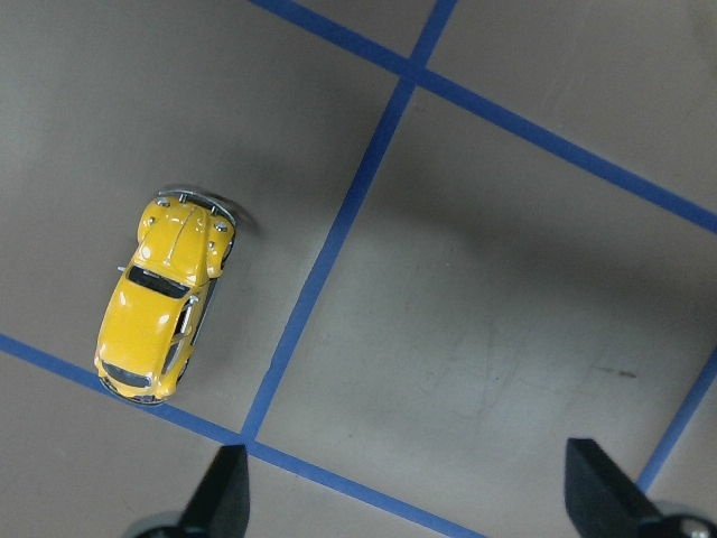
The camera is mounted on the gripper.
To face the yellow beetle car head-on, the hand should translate 12cm left and 2cm up.
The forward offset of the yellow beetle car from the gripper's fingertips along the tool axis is 11cm.
